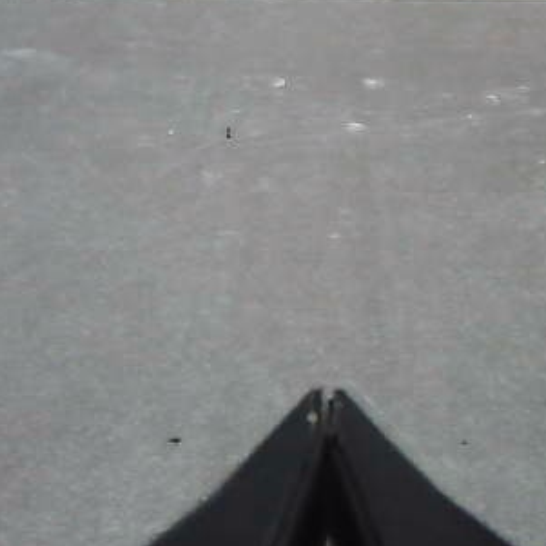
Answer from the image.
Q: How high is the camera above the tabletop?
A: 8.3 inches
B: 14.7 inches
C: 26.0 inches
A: A
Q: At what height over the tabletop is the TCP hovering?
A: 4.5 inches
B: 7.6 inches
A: A
